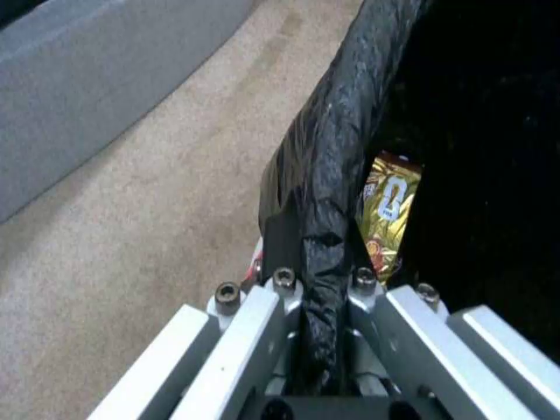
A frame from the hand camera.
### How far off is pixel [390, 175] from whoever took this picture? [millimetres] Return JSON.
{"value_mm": 248}

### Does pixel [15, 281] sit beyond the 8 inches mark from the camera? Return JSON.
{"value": true}

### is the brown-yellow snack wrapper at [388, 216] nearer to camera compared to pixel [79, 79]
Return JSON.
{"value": true}

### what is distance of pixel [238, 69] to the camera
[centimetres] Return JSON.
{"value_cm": 64}

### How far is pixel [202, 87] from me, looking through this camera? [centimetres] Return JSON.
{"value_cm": 60}

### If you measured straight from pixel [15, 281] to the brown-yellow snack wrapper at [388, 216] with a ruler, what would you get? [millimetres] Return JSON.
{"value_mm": 494}

